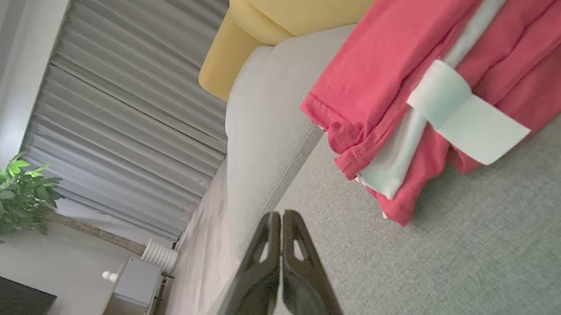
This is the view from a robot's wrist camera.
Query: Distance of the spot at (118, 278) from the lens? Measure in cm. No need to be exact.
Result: 262 centimeters
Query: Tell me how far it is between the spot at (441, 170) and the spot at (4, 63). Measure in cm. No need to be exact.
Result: 414 centimeters
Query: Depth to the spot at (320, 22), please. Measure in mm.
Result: 965 millimeters
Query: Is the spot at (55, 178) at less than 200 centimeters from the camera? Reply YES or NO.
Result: NO
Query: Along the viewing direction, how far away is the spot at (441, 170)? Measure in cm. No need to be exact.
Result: 18 centimeters
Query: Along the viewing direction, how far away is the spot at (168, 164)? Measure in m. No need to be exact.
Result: 3.80 meters
